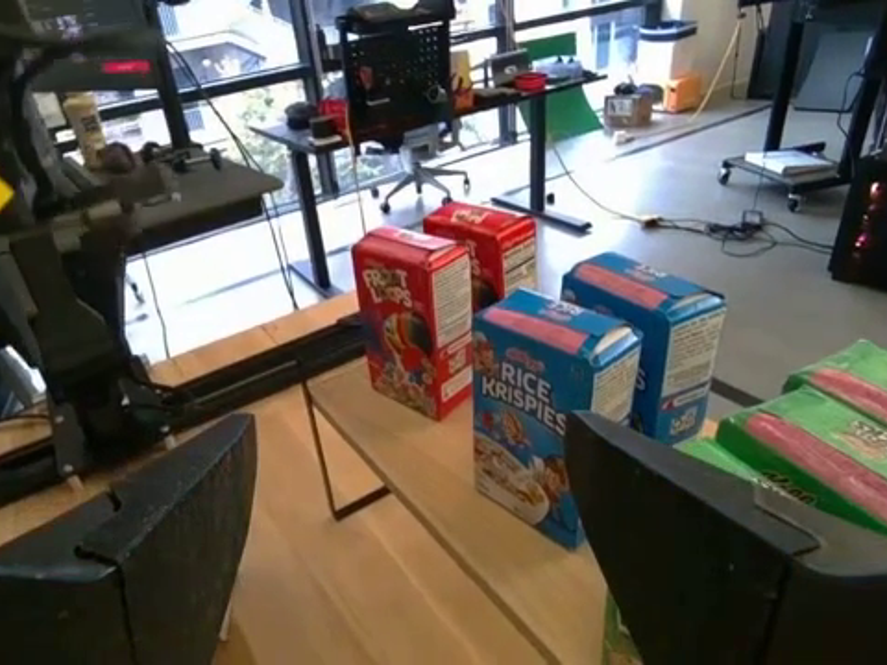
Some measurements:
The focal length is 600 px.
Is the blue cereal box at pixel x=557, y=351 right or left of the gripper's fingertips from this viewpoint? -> Right.
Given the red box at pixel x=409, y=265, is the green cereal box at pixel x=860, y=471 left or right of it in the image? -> Right.
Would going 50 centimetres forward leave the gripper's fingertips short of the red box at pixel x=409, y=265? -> No.
